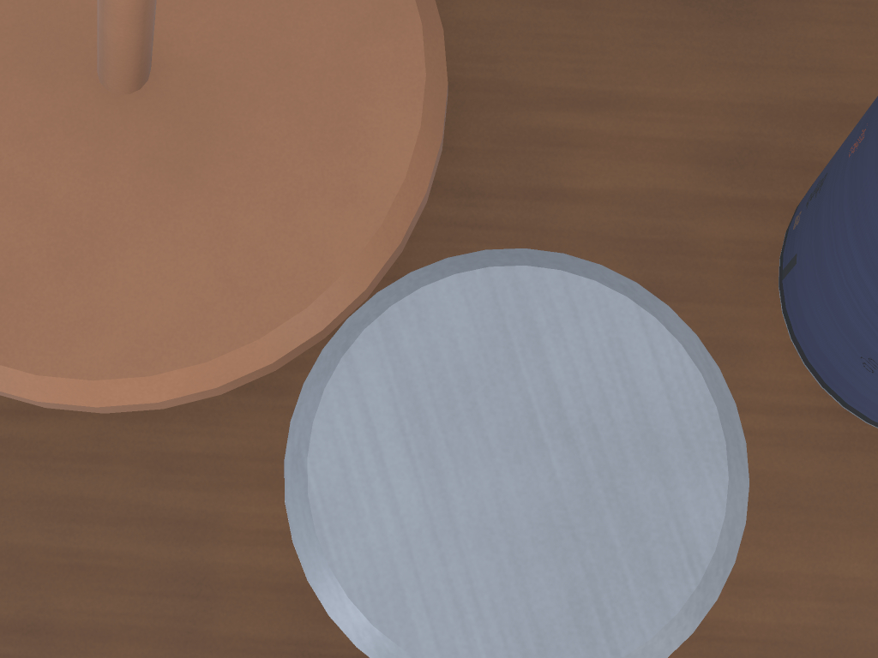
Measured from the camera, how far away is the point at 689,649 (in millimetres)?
347

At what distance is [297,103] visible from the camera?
35.6 cm

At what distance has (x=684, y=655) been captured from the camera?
346mm

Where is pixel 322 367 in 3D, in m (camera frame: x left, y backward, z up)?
(0.019, -0.251, -0.006)

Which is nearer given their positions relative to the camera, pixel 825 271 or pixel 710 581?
pixel 710 581

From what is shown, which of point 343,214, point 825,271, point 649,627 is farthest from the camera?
point 343,214

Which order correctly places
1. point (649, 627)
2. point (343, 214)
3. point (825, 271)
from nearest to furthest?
point (649, 627) → point (825, 271) → point (343, 214)

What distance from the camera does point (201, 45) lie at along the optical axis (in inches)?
14.15

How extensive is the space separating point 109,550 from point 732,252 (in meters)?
0.159

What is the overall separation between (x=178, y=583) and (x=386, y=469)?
12.1 centimetres

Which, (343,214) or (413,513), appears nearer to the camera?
(413,513)

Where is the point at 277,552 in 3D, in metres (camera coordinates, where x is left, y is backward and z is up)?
(0.036, -0.351, -0.050)

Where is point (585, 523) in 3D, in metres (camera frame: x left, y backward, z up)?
(-0.023, -0.243, -0.030)

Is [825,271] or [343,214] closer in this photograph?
[825,271]

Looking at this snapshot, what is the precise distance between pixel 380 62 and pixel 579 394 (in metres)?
0.137

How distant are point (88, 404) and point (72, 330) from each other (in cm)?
1.7

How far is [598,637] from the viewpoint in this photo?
23.9 cm

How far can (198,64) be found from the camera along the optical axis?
1.176ft

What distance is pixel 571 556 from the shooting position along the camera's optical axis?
24.2cm

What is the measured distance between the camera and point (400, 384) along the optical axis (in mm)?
248

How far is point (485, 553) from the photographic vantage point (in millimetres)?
242

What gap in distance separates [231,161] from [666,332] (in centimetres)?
13.8

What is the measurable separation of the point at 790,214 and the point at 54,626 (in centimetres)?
19.3
